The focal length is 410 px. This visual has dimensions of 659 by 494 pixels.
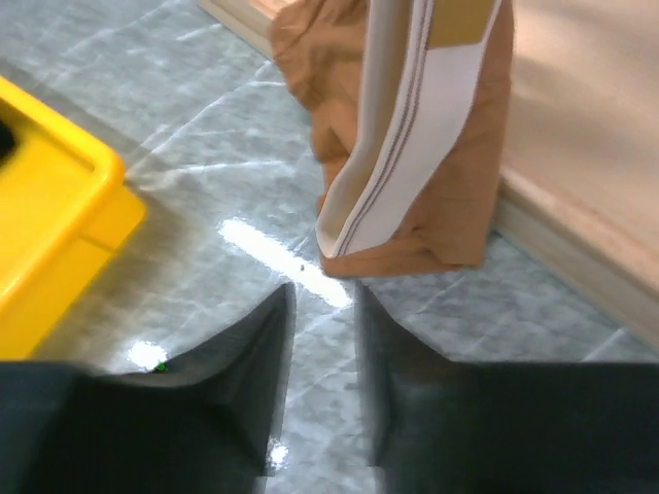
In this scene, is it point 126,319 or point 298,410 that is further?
point 126,319

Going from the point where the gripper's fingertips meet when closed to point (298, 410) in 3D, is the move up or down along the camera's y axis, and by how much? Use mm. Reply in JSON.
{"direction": "down", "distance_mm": 76}

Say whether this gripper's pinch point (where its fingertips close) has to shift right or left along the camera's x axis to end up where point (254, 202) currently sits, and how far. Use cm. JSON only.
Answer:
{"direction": "left", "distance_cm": 5.1}

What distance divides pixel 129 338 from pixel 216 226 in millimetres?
90

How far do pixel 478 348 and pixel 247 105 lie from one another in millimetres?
234

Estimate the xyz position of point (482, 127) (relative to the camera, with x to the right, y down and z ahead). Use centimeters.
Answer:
(5.8, -4.8, 16.3)

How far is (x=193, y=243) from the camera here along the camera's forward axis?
0.895 ft

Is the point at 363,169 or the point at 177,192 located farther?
the point at 177,192

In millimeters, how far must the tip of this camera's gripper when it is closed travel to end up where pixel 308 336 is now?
102

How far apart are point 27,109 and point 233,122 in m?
0.126

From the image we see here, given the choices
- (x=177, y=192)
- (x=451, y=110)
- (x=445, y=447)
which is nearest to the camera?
(x=445, y=447)

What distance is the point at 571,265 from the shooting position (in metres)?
0.217

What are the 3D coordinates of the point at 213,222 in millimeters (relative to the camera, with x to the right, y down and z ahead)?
(-85, -15, 276)

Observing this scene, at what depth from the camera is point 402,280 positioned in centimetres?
24.8

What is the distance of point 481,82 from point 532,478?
15.0cm

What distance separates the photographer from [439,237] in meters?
0.214

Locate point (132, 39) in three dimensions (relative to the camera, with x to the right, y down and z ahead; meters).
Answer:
(-0.176, -0.176, 0.343)

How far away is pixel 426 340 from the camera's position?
0.771 ft

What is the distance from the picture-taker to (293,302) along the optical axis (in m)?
0.251

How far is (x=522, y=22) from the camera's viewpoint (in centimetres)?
29.6

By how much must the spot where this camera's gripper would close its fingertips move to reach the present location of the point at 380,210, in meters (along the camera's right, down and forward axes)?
(0.024, -0.034, 0.027)

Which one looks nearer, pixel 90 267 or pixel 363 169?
pixel 363 169

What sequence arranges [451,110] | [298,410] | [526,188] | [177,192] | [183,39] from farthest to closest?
[183,39]
[177,192]
[298,410]
[526,188]
[451,110]

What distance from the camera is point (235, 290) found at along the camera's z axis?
0.848 feet

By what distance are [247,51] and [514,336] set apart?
285 mm

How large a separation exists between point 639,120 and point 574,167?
2.20 inches

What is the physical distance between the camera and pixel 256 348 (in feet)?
0.289
